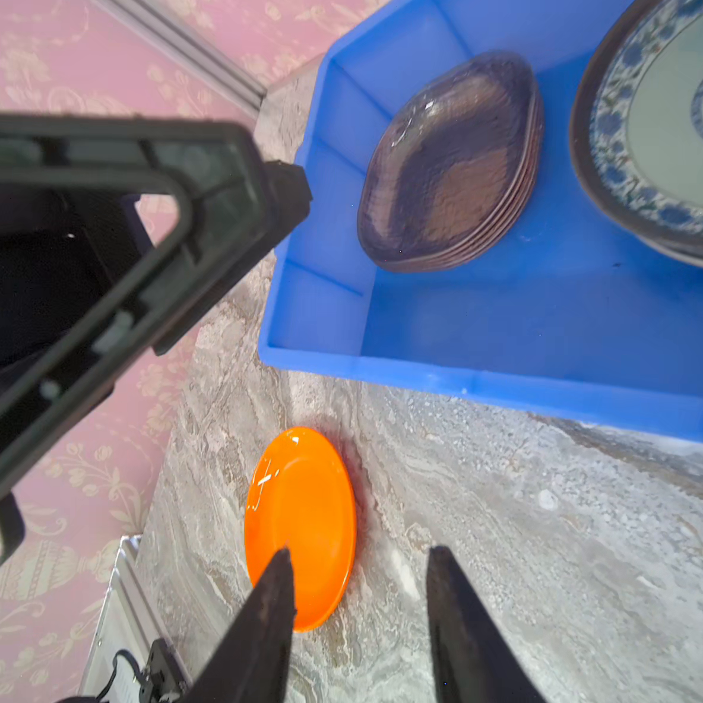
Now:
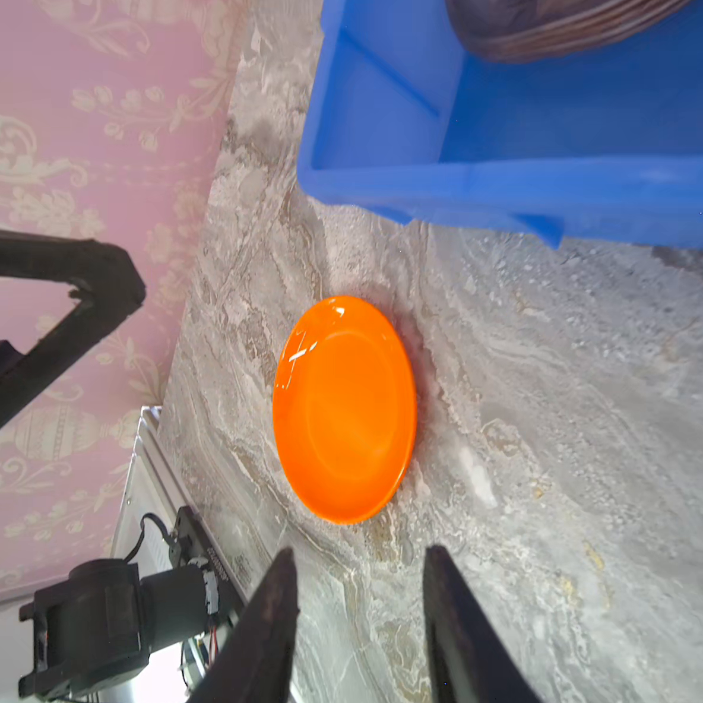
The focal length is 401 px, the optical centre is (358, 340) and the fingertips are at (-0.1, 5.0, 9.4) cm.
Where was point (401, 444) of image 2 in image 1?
[346, 552]
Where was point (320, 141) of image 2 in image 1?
[276, 327]
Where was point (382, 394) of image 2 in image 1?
[331, 509]
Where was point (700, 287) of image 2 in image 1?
[525, 418]
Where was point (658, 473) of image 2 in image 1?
[518, 557]
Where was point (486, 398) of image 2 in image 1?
[407, 506]
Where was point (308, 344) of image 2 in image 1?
[273, 470]
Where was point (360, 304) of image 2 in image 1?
[313, 434]
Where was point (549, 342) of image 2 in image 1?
[444, 459]
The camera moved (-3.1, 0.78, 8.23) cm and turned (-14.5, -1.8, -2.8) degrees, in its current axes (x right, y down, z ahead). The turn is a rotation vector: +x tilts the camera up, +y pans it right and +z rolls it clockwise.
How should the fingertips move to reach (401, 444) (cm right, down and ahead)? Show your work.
Match in image 1: (346, 552)
Lens distortion: small
Without the rotation = (346, 552) rotated by (14.5, 1.8, 2.8) degrees = (352, 435)
Disparity in x = 352 - 401 = -49 px
Pixels from centre = 352 - 358 = -6 px
Depth = (focal length * move right - pixels from centre * move ahead) / disparity = (401 * (-3.1) - (-6) * 8.23) / (-49) = (-1243.1 - (-49.38)) / (-49) = -1193.72 / (-49) = 24.4 cm
Right of the camera ~ 2.6 cm
Down from the camera ~ 5.9 cm
Offset = (right, down, depth) - fingertips = (2.6, 5.9, 24.4) - (-0.1, 5.0, 9.4) = (2.7, 0.9, 15.0) cm
Between the fingers? no
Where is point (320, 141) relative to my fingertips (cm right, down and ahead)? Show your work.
Match in image 1: (276, 327)
Lens distortion: small, but non-square pixels can throw off triangulation
Depth by eye ~ 20.1 cm
Right of the camera ~ -1.9 cm
Down from the camera ~ -9.4 cm
Offset = (right, down, depth) - fingertips = (-1.9, -9.4, 20.1) - (-0.1, 5.0, 9.4) = (-1.8, -14.4, 10.7) cm
Between the fingers? no
